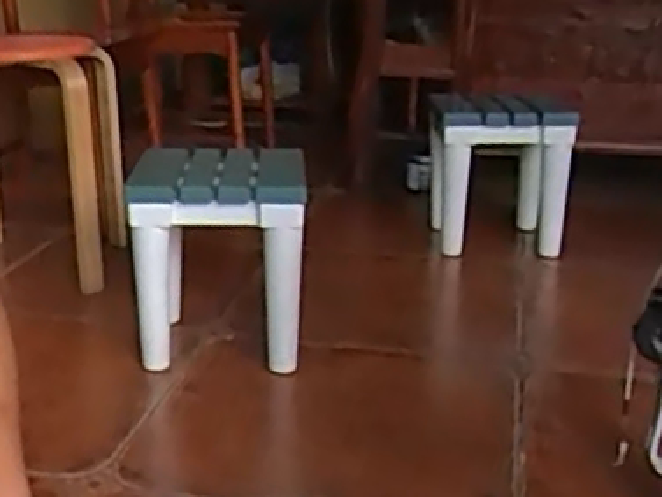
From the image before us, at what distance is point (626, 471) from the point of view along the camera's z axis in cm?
118.2

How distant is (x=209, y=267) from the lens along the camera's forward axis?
5.882 ft

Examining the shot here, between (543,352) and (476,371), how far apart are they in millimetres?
111

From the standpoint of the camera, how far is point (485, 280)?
1913 millimetres

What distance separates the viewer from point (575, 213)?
2269 mm

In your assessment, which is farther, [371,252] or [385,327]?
[371,252]

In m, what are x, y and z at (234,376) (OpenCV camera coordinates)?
(-0.144, 0.191, 1.456)

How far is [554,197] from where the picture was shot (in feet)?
6.91

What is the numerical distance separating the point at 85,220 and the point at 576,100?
134.3 centimetres

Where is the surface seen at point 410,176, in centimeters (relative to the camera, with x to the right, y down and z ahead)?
(18.7, -17.3, 242.4)

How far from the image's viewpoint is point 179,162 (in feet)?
4.97

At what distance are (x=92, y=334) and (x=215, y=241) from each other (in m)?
0.34

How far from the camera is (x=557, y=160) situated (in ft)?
6.68

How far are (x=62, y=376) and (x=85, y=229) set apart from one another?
0.37 metres

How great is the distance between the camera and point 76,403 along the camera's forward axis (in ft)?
4.35

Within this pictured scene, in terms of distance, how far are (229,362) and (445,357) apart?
13.02 inches

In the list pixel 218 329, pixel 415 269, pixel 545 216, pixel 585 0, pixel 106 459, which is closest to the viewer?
pixel 106 459

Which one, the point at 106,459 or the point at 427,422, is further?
the point at 427,422

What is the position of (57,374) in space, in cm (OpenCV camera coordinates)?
(-41.4, 19.2, 145.8)

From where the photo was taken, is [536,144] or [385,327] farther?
[536,144]

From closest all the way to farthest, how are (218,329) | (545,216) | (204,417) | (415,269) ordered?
(204,417)
(218,329)
(415,269)
(545,216)

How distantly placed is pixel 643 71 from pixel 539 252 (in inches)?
25.25

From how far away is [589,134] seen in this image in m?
2.58
